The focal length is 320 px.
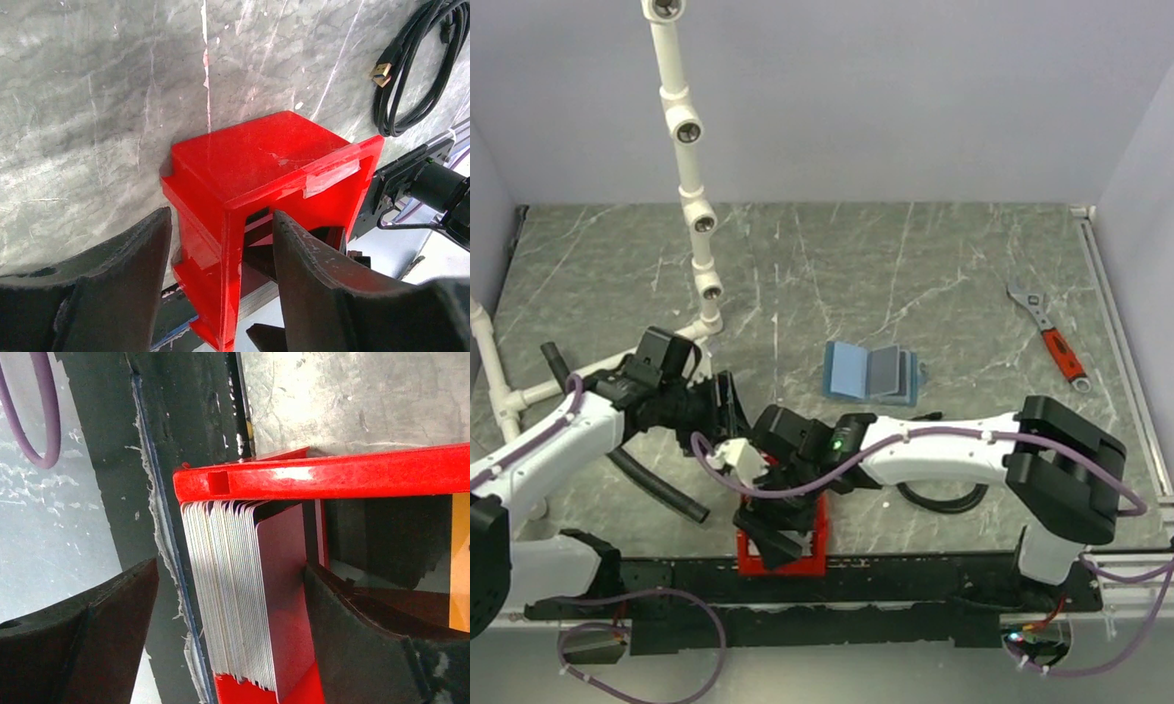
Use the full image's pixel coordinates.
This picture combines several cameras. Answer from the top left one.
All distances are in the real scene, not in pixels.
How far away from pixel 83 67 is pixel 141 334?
120mm

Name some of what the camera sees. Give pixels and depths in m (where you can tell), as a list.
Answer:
- black cable (424, 66)
- red bin (269, 168): 0.175 m

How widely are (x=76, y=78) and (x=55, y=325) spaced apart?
127 mm

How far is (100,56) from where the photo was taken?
5.92 inches

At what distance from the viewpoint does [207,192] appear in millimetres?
165

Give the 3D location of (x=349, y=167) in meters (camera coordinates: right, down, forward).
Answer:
(0.066, -0.005, 0.181)

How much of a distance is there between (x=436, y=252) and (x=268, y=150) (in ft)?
2.900

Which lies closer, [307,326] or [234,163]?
[307,326]

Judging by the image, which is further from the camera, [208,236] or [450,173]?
[450,173]

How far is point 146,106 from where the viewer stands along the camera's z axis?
177 millimetres

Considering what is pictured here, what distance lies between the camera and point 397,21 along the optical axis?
0.278m

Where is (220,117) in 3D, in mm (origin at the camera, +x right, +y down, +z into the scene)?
(-10, -39, 214)

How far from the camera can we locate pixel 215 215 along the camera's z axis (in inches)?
6.31

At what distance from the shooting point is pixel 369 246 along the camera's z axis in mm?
576

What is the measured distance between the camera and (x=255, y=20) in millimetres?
192

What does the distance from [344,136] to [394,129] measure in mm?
58

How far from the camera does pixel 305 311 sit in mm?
80

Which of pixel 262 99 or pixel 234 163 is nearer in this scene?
pixel 234 163
